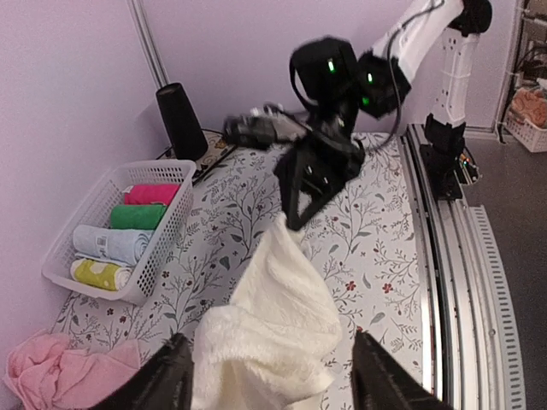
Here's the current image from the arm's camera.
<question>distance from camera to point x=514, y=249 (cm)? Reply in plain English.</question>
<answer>Point x=514, y=249 is at a depth of 42.5cm.</answer>
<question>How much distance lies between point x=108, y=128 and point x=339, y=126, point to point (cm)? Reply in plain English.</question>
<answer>Measured in 3D, the distance from point x=108, y=128 to point x=339, y=126 is 59.7cm.</answer>
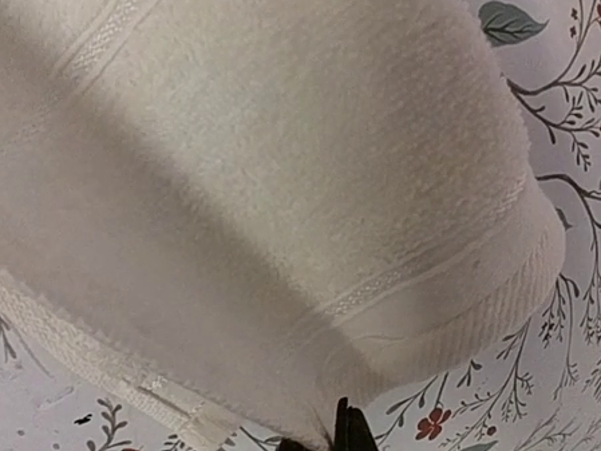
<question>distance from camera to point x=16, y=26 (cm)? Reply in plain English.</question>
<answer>Point x=16, y=26 is at a depth of 7.9cm.</answer>
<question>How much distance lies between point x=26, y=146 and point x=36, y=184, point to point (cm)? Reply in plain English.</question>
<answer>Measured in 3D, the distance from point x=26, y=146 to point x=36, y=184 is 0.9cm.</answer>
